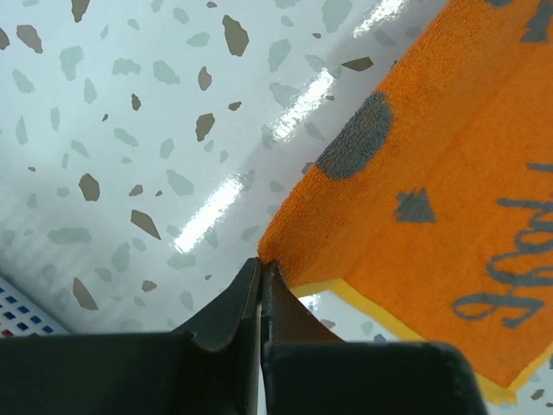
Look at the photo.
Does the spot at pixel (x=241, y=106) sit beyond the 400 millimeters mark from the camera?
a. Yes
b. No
b
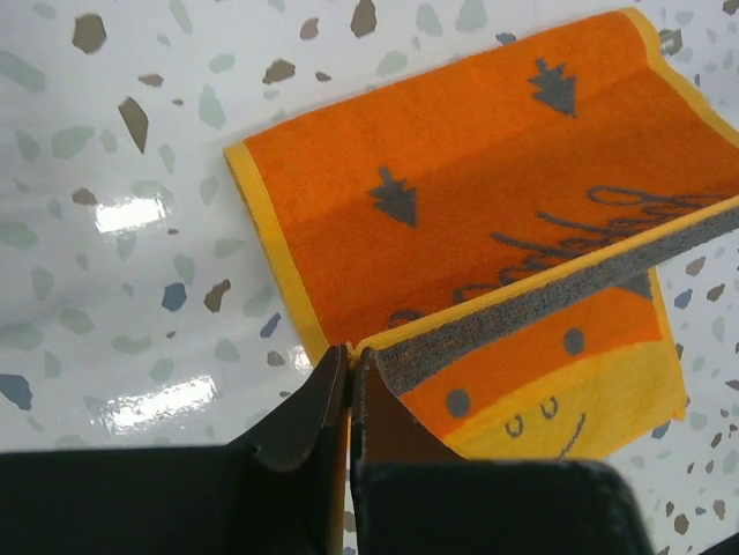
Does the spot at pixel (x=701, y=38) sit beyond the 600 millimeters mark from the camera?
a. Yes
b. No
b
